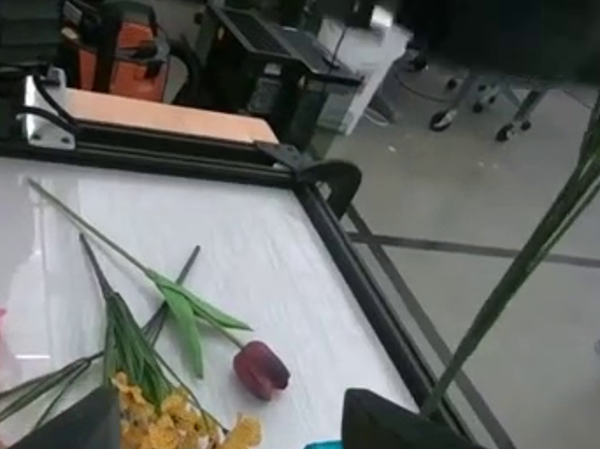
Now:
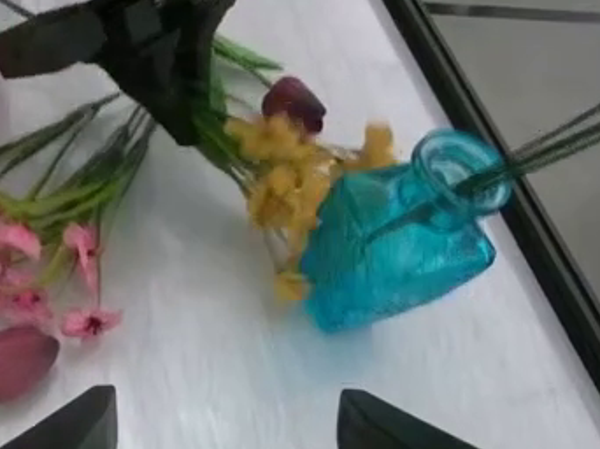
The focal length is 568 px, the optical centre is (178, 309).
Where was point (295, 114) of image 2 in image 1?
[263, 375]
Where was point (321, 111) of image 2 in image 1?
[286, 374]
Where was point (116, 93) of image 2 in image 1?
[107, 348]
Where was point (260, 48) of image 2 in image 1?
[231, 310]
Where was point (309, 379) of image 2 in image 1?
out of view
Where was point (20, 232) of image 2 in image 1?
out of view
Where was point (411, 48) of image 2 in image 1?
[366, 308]
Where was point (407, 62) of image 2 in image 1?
[363, 320]
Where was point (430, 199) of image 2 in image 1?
out of view
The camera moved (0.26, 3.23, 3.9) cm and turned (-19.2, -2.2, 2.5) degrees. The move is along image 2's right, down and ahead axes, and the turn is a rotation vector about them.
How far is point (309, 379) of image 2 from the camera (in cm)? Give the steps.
Match in image 1: out of view, so can't triangulate
Depth by eye ≈ 32.6 cm
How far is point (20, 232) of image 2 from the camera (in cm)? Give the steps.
Match in image 1: out of view, so can't triangulate
Depth by eye ≈ 28.0 cm
